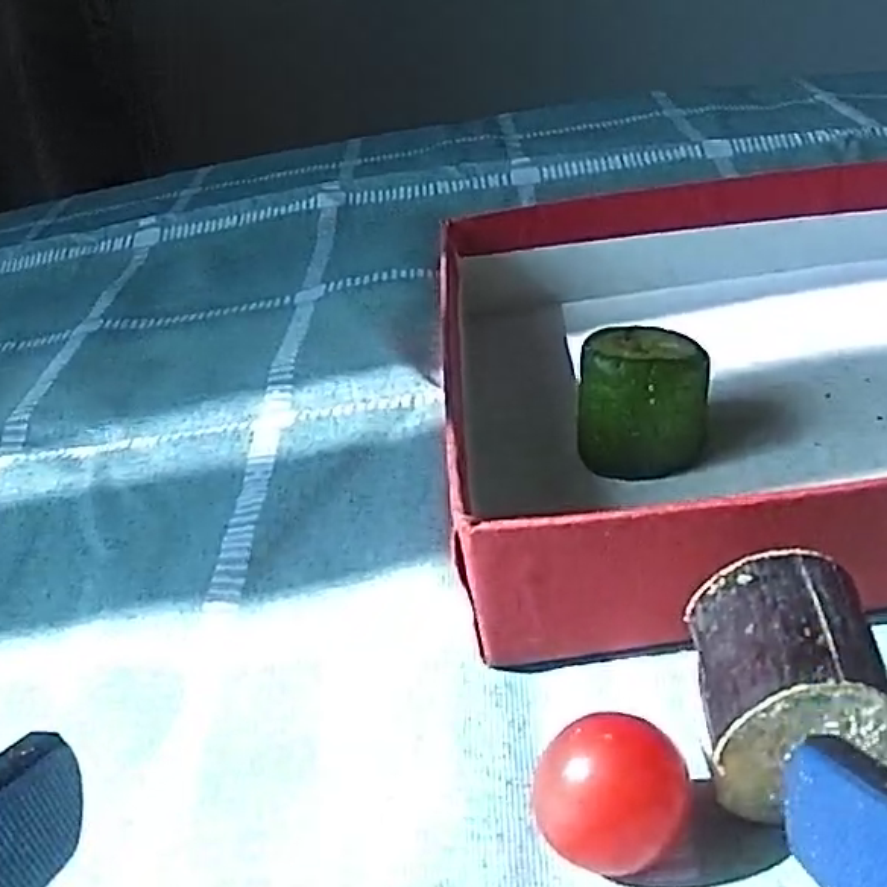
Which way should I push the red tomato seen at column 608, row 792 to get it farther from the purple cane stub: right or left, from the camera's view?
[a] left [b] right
a

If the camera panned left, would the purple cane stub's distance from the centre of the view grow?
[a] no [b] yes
b

